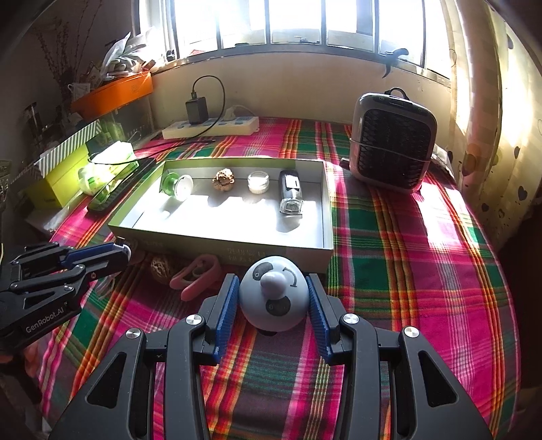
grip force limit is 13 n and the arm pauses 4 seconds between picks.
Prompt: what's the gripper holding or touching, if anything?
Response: it has a round white ball with dark patches between its fingertips.

Prompt: Which one is more distant from the lens: the spot at (373, 300) or the panda-faced ball @ (275, 298)?
Response: spot at (373, 300)

Prompt: How far away does the spot at (183, 147) sit from the point where this was shot, in centimeters? Leave out the unit.
Response: 40.9

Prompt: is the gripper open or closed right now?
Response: mostly closed, around an object

Prompt: Let me know the depth of the spot at (369, 156). I need it in centimeters. Leave out the unit.
Response: 24.3

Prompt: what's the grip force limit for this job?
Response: the grip force limit is 13 n.

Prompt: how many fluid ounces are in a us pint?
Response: 16 fluid ounces

Prompt: Estimate the true distance between the panda-faced ball @ (275, 298) and the spot at (183, 108). I need it in centimeters. Leave out the unit.
Response: 64.6

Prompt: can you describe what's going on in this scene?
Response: a robot gripper is working over a table covered with a bright plaid cloth, with a shallow white-lined tray of small items in the middle. there's a dark boxy device with a handle on top at the back right, and assorted clutter on the left. a curved row of windows and a pale curtain are in the background.

